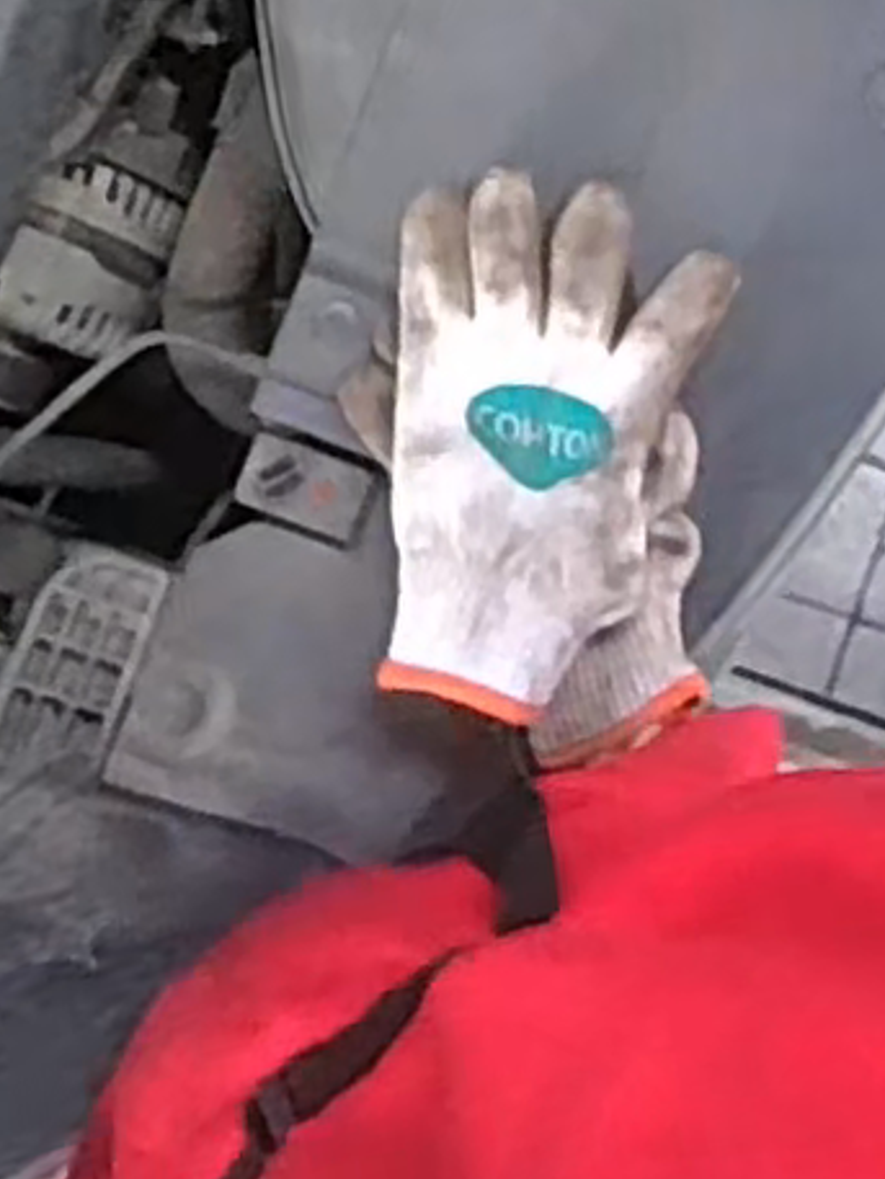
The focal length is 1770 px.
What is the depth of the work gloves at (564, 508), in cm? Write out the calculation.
Edges: (594, 182), (545, 770)
Physical size: about 21.6 cm
Apparent size = sqrt((594 - 545)^2 + (770 - 182)^2) = 590 px
Distance = focal length * physical size / apparent size = 1770 * 21.6 / 590 = 64.8 cm
